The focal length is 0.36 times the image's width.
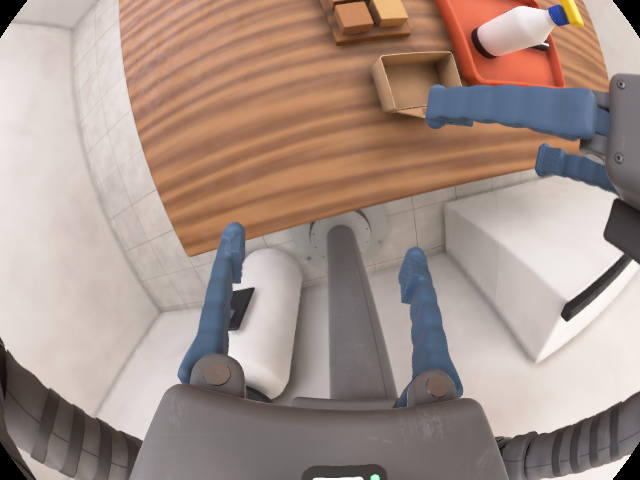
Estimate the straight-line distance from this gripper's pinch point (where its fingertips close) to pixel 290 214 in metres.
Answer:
0.268

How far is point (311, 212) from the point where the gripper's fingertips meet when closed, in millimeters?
260

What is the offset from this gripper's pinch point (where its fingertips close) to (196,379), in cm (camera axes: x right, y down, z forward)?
(-4.3, 3.5, -12.1)

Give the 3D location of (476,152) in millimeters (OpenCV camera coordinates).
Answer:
(318, -178, 364)

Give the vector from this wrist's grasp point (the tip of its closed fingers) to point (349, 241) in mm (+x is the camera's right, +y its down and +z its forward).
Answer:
(122, -3, 795)

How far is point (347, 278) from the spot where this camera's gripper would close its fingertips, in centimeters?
55.9

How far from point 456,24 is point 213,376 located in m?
0.537

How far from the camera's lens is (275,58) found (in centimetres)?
30.5

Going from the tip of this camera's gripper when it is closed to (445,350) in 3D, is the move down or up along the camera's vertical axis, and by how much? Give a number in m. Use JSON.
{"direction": "down", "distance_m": 0.040}

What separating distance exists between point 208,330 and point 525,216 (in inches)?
50.72

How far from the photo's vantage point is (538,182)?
105.4 cm

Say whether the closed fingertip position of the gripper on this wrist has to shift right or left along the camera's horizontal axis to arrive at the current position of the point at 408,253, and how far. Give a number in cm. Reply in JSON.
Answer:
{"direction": "right", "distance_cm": 6.4}

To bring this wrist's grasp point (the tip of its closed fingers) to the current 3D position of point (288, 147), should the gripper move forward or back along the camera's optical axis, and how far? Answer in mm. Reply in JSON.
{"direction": "forward", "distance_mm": 201}

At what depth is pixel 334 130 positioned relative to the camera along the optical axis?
0.364m

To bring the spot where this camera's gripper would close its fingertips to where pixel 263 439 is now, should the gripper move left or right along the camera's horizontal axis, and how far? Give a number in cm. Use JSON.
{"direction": "left", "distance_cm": 1.7}

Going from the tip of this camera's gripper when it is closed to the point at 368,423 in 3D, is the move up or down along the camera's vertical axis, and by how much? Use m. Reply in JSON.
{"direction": "down", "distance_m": 0.037}

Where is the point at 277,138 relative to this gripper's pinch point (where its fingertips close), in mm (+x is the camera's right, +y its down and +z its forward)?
(-79, -188, 194)

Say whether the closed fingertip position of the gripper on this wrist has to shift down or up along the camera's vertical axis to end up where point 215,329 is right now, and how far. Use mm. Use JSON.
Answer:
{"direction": "down", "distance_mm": 26}

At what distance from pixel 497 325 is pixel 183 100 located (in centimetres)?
129.8

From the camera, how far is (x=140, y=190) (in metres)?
1.198
